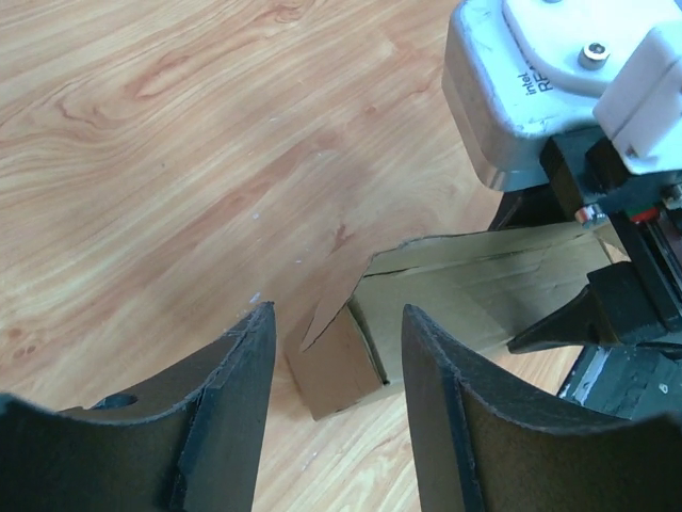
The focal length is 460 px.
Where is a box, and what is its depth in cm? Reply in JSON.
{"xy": [488, 282], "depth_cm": 23.2}
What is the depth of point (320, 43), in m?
0.358
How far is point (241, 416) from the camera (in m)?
0.095
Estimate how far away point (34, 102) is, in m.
0.265
